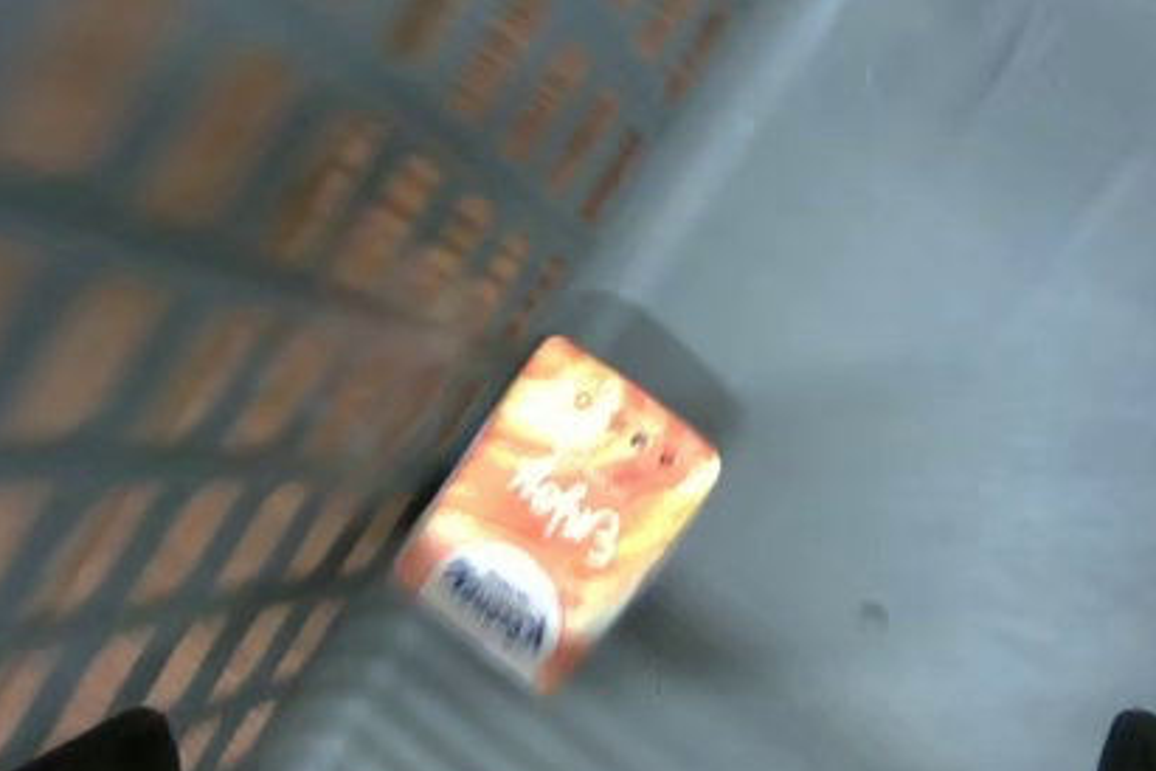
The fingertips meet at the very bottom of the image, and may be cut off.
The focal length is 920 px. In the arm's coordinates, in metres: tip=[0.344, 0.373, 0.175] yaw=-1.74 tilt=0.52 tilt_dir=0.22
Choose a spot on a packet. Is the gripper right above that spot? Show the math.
Packet: pixel (558, 516)
Where the gripper would land: (741, 578)
Error right in the image ≈ -0.044 m
Error up in the image ≈ 0.018 m
Image right, in the arm's axes = (cos(yaw), sin(yaw)) = (cos(-1.74), sin(-1.74)) = (-0.168, -0.986)
Image up, in the arm's axes = (-sin(yaw), cos(yaw)) = (0.986, -0.168)
Move = error right · image right + error up · image up = -0.044 · (-0.168, -0.986) + 0.018 · (0.986, -0.168) = (0.025, 0.040) m
Target = tip + move = (0.344, 0.373) + (0.025, 0.040) = (0.369, 0.413) m
Length of the move = √(0.025² + 0.040²) = 0.047 m
Lined up (within 0.02 m)? 0.047 ≥ 0.02, so no
